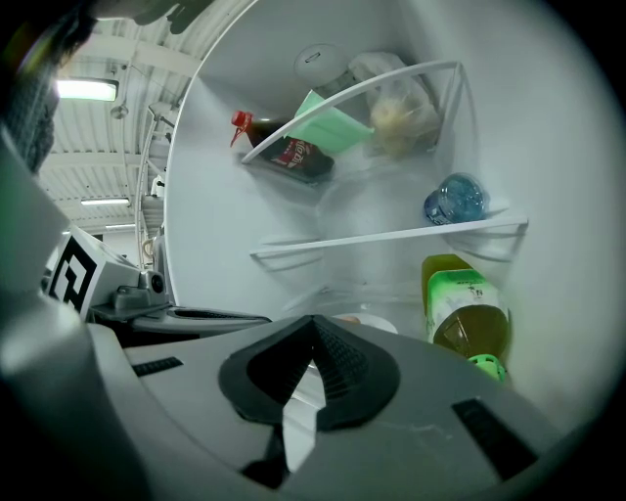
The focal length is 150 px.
### Which of point (x=424, y=158) or point (x=226, y=290) is the shorter distance from the camera?
It looks like point (x=226, y=290) is nearer.

### Which of point (x=334, y=273) or point (x=270, y=329) is the shorter distance from the camera?
It looks like point (x=270, y=329) is nearer.

### Which of point (x=257, y=180) or point (x=282, y=171) is the shorter distance from the camera?
It looks like point (x=257, y=180) is nearer.

